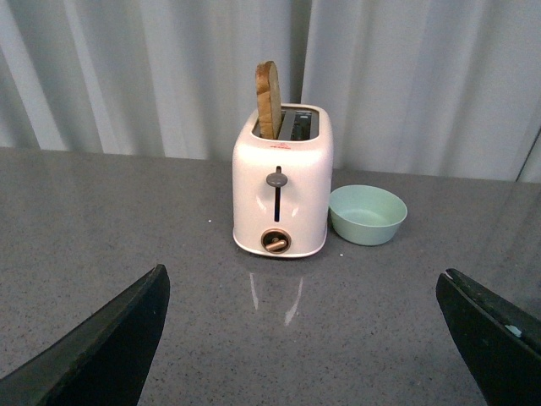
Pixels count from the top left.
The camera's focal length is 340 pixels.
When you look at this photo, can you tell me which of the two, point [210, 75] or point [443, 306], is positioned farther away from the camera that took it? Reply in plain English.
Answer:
point [210, 75]
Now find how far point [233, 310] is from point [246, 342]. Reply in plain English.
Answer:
About 4.7 cm, straight-line.
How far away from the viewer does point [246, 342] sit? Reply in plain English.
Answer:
Estimated at 35.9 cm.
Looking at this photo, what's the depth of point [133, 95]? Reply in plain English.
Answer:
Depth: 71.0 cm.
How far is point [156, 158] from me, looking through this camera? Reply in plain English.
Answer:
The camera is 77.2 cm from point [156, 158].
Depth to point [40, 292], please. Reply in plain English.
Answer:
41.7 cm or so.
